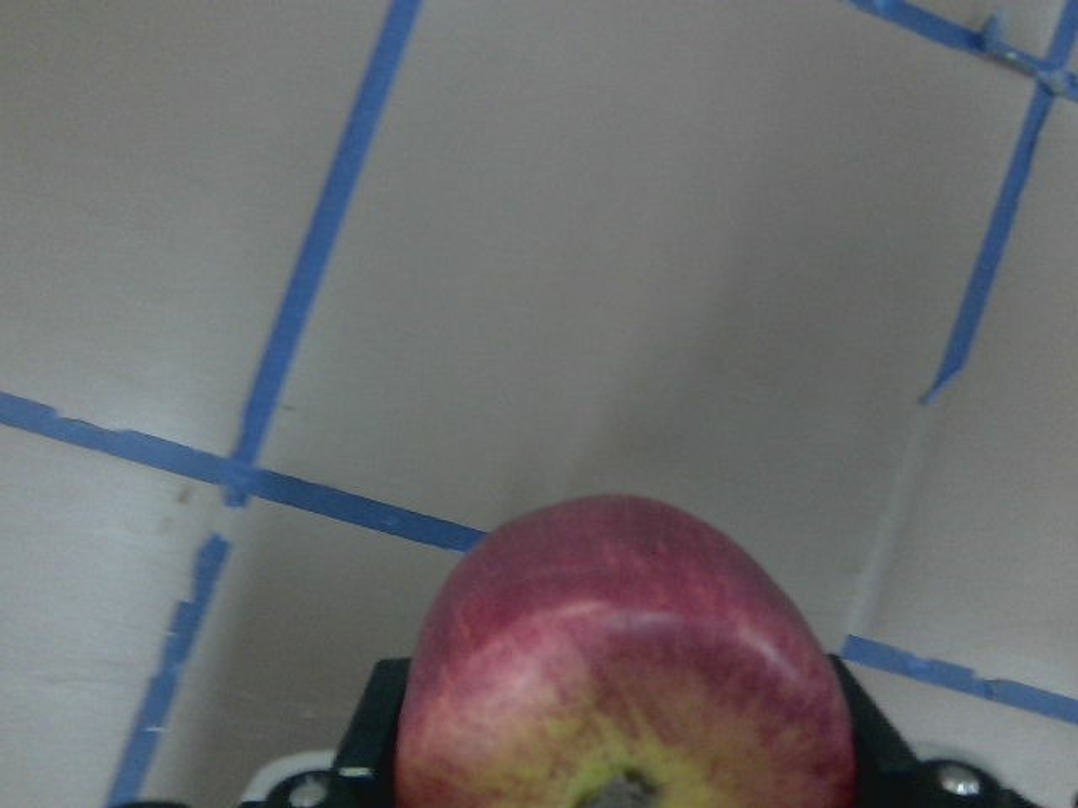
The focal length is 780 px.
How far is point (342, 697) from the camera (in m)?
0.27
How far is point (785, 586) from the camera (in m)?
0.29
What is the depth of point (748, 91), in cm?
28.1
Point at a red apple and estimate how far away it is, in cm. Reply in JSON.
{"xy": [612, 660], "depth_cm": 11.9}
